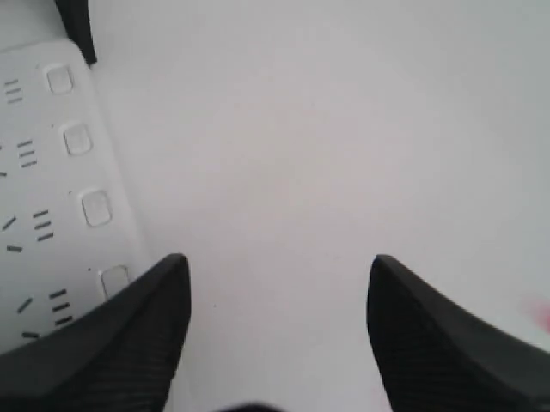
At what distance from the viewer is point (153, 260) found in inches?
8.95

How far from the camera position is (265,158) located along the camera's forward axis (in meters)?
0.262

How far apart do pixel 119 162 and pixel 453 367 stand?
22.0cm

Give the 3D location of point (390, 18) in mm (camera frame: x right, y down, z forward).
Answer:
(87, -127, 319)

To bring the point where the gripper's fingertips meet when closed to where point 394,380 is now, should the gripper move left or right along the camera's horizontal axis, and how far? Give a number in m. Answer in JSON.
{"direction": "right", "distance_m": 0.027}

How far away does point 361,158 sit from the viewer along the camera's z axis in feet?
0.883

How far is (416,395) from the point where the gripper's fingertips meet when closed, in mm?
44

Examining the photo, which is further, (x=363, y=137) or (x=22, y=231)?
(x=363, y=137)

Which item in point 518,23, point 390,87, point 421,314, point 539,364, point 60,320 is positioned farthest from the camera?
point 518,23

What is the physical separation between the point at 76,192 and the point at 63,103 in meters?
0.055

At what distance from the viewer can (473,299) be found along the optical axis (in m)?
0.240

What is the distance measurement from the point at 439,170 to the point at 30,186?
0.234m

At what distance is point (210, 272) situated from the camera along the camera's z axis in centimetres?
23.0

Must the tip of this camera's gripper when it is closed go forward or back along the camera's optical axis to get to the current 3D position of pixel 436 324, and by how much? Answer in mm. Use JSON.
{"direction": "back", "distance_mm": 40}

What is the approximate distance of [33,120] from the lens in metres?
0.227

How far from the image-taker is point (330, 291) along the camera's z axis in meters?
0.233

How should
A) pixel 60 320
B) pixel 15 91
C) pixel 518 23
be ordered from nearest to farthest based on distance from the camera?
pixel 60 320
pixel 15 91
pixel 518 23

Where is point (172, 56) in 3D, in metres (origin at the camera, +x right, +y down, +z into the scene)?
(-0.068, -0.089, 0.286)

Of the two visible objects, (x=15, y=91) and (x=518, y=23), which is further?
(x=518, y=23)

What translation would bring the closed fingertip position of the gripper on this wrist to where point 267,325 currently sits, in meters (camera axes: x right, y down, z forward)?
(-0.005, 0.038, 0.102)

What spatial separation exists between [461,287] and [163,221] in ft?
0.566

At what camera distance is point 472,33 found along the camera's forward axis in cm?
31.9

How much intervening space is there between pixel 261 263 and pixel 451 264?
11.0cm

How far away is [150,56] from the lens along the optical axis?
0.932ft

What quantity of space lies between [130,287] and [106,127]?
0.161 meters

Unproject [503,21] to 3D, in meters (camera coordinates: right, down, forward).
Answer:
(0.175, -0.127, 0.327)
